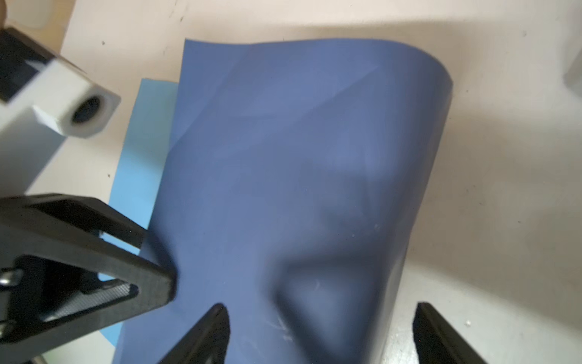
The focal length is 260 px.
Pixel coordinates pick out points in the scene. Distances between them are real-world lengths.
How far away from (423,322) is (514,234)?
87mm

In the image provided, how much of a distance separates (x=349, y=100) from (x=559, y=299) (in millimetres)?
141

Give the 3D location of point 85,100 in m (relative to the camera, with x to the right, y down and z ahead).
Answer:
(-0.103, -0.039, 0.142)

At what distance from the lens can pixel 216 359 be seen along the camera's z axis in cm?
8.2

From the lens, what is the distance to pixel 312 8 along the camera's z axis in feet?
0.694

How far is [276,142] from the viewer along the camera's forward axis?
0.399ft

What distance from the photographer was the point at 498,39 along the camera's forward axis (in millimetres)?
137

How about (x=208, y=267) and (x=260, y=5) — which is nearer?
(x=208, y=267)

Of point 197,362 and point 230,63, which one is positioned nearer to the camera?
point 197,362

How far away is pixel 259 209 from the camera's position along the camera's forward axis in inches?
4.92

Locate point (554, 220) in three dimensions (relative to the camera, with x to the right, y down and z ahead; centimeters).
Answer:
(13.8, 1.9, 11.7)

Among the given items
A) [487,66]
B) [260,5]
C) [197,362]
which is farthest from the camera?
[260,5]

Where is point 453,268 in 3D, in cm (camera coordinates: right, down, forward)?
(9.5, 4.7, 14.0)

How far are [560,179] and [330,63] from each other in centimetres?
13.3

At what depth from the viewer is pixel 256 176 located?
0.127 metres

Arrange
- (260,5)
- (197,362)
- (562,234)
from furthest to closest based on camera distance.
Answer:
(260,5), (562,234), (197,362)

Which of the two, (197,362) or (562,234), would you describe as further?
(562,234)

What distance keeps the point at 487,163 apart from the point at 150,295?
0.198 metres

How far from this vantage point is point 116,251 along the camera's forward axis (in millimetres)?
143

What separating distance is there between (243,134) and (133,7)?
1.228 ft

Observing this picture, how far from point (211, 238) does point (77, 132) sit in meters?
0.086

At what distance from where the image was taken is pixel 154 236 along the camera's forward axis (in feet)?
0.532

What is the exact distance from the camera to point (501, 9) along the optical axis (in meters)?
0.137
